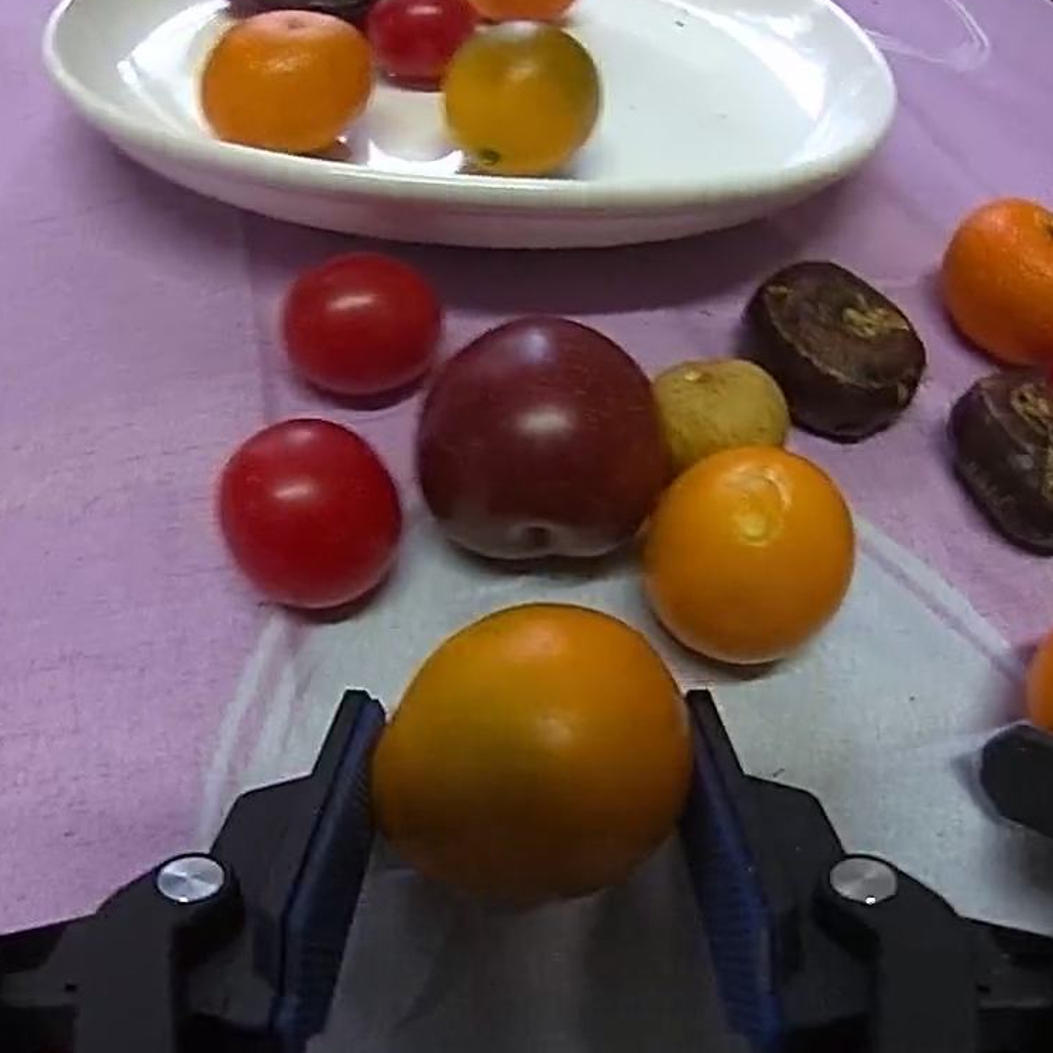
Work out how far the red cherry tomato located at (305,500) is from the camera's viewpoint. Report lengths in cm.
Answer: 12.5cm
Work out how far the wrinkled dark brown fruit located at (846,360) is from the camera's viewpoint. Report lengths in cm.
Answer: 16.9cm
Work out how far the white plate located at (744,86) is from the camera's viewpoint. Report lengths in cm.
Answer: 25.8cm
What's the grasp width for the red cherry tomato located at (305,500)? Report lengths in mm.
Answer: 27mm
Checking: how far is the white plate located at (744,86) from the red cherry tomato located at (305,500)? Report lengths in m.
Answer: 0.219m
